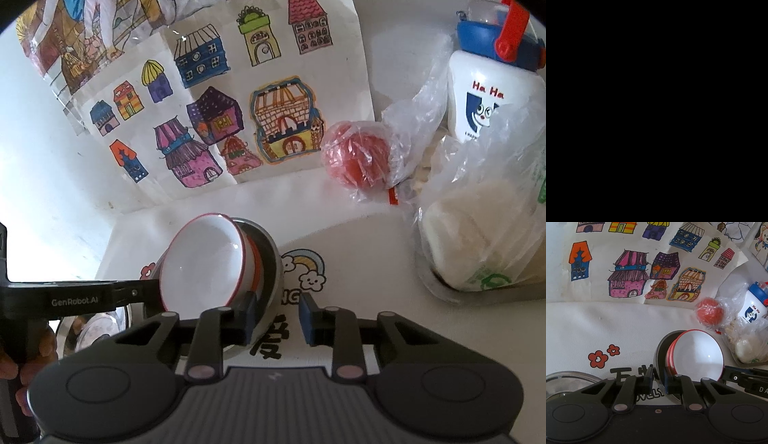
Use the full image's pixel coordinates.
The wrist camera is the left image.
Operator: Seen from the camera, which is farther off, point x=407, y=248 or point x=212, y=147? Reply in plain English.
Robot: Between point x=407, y=248 and point x=212, y=147, the one lying at greater depth is point x=212, y=147.
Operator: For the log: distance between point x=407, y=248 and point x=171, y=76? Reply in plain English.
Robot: A string stretched from point x=407, y=248 to point x=171, y=76 would measure 0.296m.
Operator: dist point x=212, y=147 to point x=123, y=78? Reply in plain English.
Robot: The segment joining point x=212, y=147 and point x=123, y=78 has a length of 0.152m.
